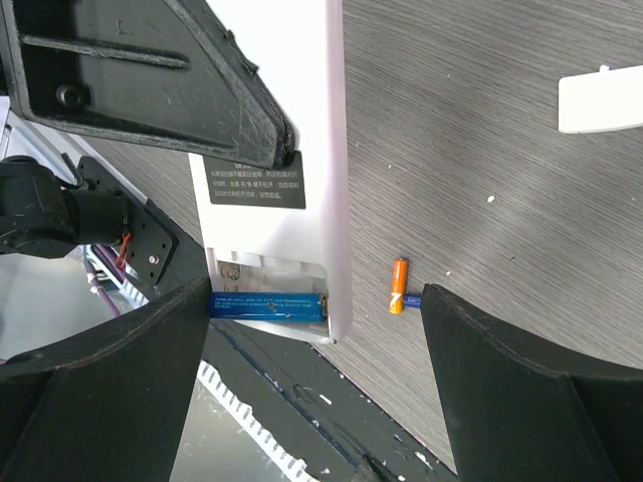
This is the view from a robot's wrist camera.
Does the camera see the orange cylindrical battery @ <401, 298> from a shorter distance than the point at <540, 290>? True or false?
false

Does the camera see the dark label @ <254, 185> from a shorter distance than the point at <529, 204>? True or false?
true

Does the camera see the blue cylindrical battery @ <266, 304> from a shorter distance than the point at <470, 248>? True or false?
true

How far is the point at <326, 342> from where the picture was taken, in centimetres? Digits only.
13.0

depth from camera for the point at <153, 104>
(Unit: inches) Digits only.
4.4

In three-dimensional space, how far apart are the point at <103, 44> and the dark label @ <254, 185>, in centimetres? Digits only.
5.8

